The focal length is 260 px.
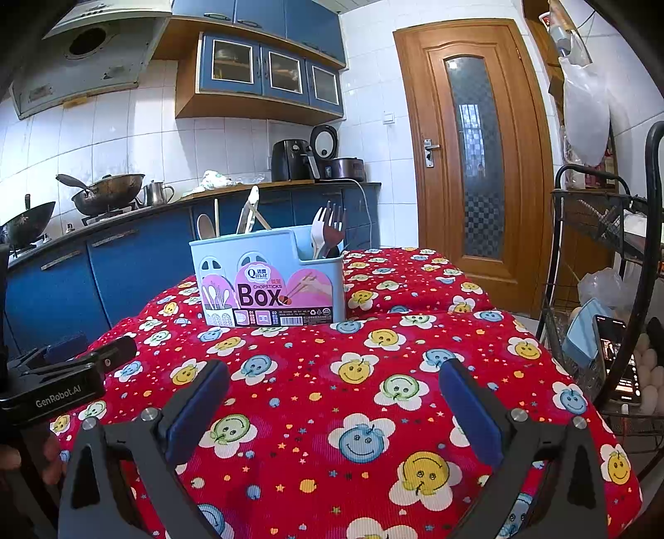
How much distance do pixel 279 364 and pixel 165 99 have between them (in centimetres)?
150.6

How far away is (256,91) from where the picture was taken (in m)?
0.975

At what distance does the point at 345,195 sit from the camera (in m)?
1.351

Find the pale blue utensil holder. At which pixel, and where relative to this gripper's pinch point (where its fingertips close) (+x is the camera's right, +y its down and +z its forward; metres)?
(270, 277), offset (-0.070, -0.048, 0.146)

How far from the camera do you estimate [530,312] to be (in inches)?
47.64

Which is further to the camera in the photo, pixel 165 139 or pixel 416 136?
pixel 416 136

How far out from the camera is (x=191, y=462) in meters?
0.114

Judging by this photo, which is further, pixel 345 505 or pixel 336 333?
pixel 336 333

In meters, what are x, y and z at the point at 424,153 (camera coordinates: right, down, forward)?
(0.554, -0.815, 1.316)

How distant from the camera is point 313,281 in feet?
0.903

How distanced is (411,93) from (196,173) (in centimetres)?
136.4

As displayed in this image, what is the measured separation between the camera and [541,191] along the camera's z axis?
3.174 ft

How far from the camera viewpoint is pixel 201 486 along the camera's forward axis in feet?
0.324

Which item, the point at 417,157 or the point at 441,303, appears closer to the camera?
the point at 441,303

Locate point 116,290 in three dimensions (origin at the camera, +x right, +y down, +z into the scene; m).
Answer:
(-0.652, 0.007, 0.564)

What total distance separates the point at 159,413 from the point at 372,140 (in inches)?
70.90

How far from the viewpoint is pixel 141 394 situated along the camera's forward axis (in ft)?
0.573

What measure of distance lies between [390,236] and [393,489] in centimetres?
169.1
